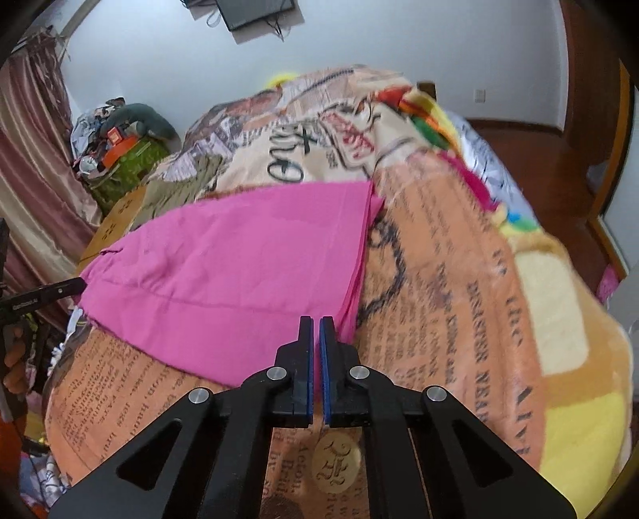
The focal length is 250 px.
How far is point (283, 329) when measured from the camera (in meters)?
0.151

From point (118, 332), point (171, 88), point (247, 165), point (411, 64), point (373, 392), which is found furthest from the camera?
point (171, 88)

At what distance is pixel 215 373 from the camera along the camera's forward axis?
13.2 centimetres

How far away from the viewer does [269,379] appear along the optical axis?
0.073 meters

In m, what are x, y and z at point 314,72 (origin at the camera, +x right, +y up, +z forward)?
(0.007, 0.596, 0.591)

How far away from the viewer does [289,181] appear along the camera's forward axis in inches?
13.07

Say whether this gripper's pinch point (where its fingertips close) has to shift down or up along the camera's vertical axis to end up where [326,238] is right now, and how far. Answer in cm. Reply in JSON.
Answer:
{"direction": "up", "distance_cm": 6.1}

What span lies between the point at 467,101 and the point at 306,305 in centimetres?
181.8

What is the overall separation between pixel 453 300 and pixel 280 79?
1.565 meters

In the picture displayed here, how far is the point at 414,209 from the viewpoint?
0.828ft

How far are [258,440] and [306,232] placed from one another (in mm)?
196

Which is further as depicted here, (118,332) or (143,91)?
(143,91)

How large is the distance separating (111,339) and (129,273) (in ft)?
0.232

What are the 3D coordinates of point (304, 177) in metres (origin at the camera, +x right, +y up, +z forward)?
(-0.011, 0.124, 0.330)

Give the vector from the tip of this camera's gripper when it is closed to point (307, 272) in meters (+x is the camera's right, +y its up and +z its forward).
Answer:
(-0.005, 0.031, 0.062)

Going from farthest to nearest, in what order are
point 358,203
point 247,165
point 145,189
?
1. point 145,189
2. point 247,165
3. point 358,203

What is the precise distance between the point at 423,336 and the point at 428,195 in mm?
162

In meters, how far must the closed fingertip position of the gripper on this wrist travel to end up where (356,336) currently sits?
0.055

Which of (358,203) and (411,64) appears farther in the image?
(411,64)

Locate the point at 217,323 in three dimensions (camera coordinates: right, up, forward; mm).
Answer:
(-66, -40, 158)

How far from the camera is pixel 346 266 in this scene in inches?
7.78

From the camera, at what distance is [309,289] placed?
179mm

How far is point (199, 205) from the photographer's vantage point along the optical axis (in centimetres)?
27.5

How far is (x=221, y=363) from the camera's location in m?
0.136

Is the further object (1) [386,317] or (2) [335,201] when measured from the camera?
(2) [335,201]

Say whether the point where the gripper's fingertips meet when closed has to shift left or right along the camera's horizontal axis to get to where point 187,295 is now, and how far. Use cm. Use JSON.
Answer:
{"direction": "left", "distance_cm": 10.0}

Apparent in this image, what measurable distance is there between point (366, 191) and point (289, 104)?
1.645ft
